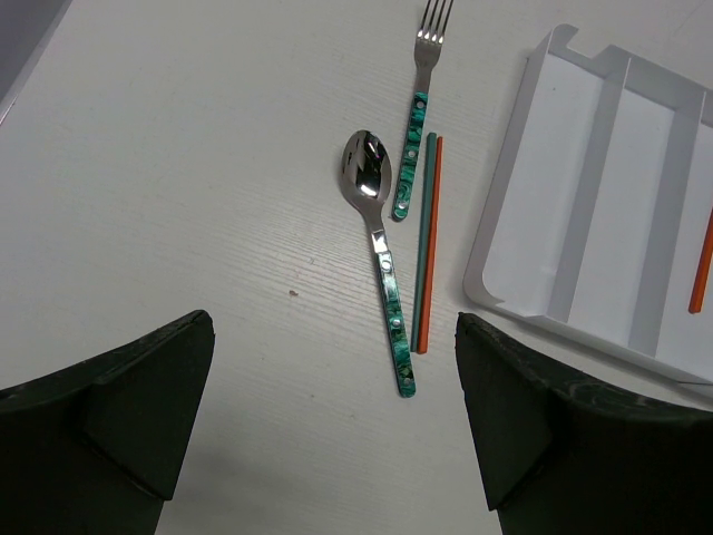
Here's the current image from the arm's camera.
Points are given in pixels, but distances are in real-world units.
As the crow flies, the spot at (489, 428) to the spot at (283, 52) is three hundred sixty-two millimetres.
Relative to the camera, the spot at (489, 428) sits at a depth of one hundred eleven millimetres.
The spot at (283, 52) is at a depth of three hundred seventy-six millimetres.
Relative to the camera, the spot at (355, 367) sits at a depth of three hundred forty-one millimetres.
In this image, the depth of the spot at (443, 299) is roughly three hundred sixty-two millimetres.
